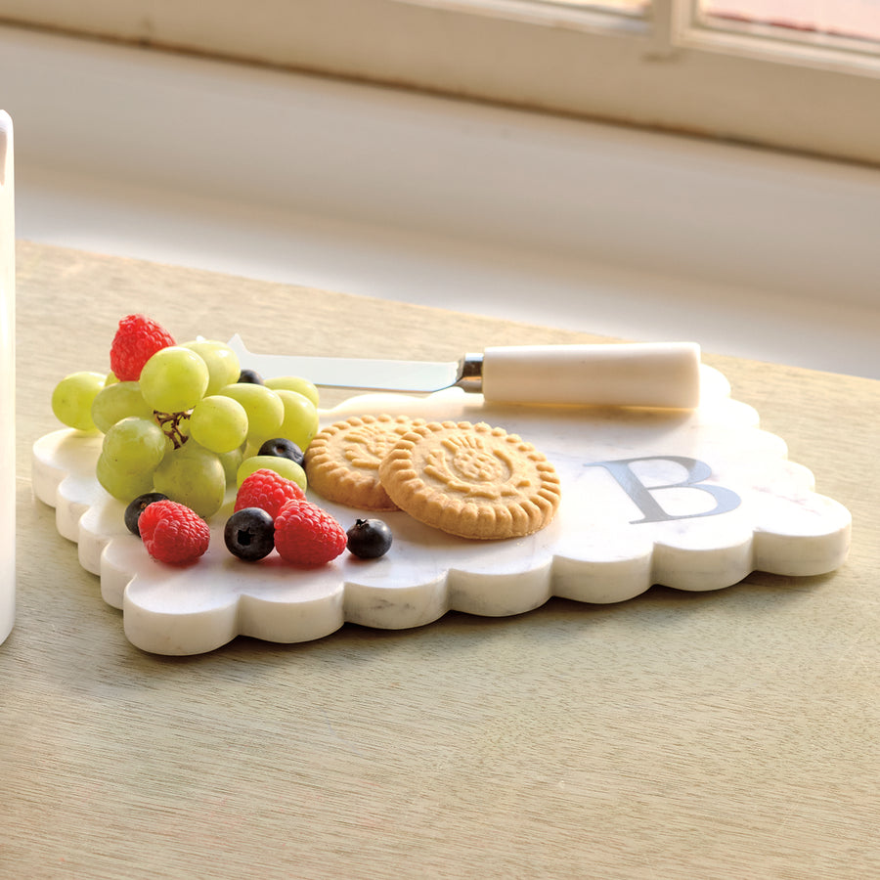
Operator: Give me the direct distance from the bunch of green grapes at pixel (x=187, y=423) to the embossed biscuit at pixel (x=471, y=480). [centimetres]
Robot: 10 cm.
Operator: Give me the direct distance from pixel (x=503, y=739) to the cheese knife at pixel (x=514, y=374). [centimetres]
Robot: 18 cm.
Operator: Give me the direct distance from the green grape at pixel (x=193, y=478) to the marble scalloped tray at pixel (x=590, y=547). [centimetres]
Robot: 13 cm.
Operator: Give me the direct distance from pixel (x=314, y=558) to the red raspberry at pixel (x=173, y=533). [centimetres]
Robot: 4 cm.
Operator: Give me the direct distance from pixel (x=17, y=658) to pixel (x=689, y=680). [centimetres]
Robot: 20 cm.
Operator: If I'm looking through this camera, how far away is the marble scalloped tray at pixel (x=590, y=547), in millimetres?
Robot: 594 mm.
